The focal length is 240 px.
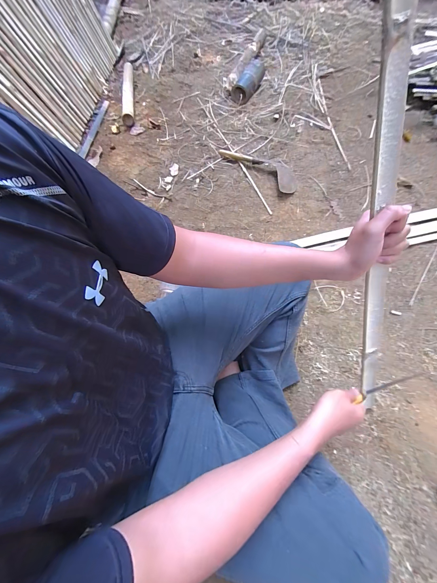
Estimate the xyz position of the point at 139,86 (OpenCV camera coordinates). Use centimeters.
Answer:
(-48.6, -126.1, 150.8)

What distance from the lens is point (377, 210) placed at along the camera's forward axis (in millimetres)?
343

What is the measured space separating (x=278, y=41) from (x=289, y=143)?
3.148 feet

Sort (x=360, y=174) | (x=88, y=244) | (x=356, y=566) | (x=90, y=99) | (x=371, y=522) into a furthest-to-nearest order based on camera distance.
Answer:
(x=90, y=99) → (x=360, y=174) → (x=371, y=522) → (x=356, y=566) → (x=88, y=244)

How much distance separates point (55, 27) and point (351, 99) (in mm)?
1588

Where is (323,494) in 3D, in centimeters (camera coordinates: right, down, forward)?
(16.2, 31.2, 37.7)

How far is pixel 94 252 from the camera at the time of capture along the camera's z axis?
0.846 feet

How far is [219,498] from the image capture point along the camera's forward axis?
303mm

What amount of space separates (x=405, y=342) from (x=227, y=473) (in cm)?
66.6

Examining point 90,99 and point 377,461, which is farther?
point 90,99

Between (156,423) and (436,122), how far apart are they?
159.1 centimetres

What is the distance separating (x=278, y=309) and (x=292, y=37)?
1.93m

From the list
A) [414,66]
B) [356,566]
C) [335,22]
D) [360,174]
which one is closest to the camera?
[356,566]

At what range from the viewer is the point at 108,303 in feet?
0.91

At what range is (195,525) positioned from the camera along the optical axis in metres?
0.28

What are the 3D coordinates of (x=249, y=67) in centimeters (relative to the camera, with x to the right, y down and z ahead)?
(16.4, -118.6, 129.6)

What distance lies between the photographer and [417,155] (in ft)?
3.41

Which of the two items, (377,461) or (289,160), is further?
(289,160)

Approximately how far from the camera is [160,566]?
240 mm

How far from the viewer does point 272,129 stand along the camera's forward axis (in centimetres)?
117.1

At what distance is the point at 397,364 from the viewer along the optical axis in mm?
689

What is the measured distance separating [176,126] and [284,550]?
158.3 centimetres

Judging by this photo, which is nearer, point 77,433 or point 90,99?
point 77,433
